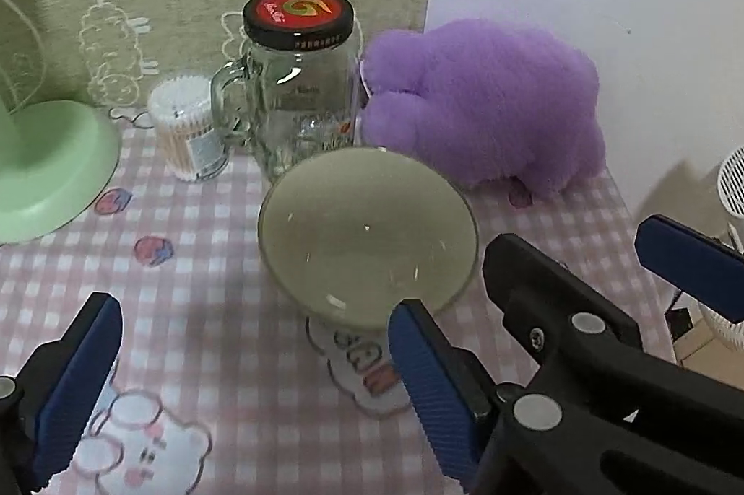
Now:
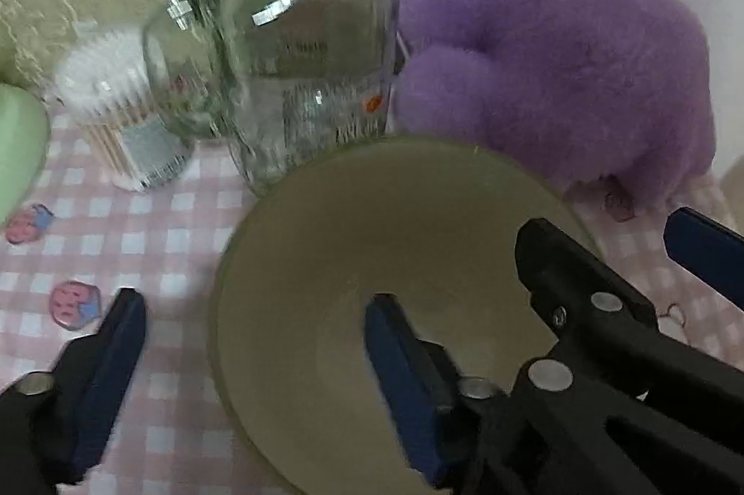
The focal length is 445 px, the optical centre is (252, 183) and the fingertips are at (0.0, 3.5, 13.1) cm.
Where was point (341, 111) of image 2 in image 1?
[325, 132]
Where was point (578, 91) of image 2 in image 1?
[483, 119]
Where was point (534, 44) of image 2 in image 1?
[452, 89]
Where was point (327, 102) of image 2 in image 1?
[317, 126]
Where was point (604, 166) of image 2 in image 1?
[503, 169]
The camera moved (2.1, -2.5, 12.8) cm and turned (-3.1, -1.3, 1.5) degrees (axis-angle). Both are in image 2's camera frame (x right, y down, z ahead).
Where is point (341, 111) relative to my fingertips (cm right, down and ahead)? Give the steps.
Match in image 1: (325, 132)
Lens distortion: small
With the camera's turn undone = (325, 132) rotated by (3.1, 1.3, -1.5) degrees = (334, 105)
Disparity in x = 334 - 341 = -7 px, too small to triangulate
Estimated depth ≈ 17.7 cm
Right of the camera = (x - centre x) · depth / focal length = (341 - 252) · 17.7 / 445 = 3.5 cm
Down from the camera = (y - centre y) · depth / focal length = (111 - 183) · 17.7 / 445 = -2.9 cm
Offset = (right, down, depth) - fingertips = (3.5, -2.9, 17.7) - (0.0, 3.5, 13.1) = (3.5, -6.4, 4.6) cm
Between the fingers? no
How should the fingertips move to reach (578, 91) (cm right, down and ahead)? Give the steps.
Match in image 1: (483, 119)
Lens distortion: too large to triangulate
Estimated depth ≈ 16.5 cm
Right of the camera ≈ 15.4 cm
Down from the camera ≈ -4.4 cm
Offset = (right, down, depth) - fingertips = (15.4, -4.4, 16.5) - (0.0, 3.5, 13.1) = (15.4, -7.9, 3.4) cm
Between the fingers? no
